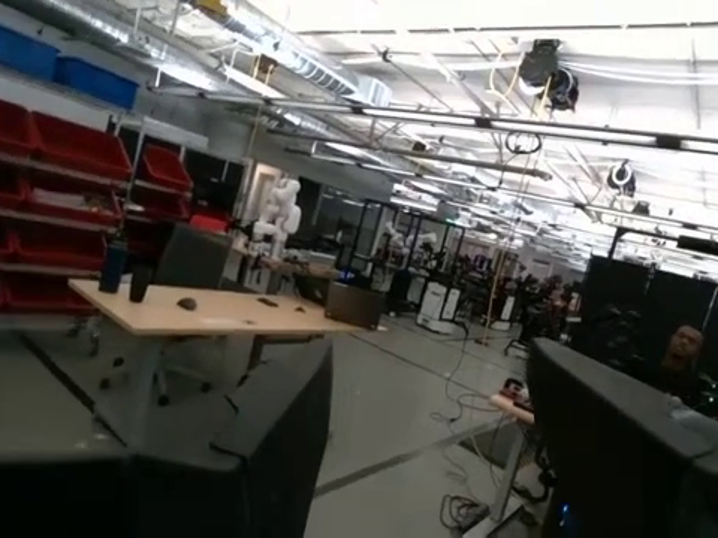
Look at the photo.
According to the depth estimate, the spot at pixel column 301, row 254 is 3.6 m from the camera.
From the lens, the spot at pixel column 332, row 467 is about 2.8 m away.
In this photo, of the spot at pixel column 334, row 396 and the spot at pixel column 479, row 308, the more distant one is the spot at pixel column 479, row 308.
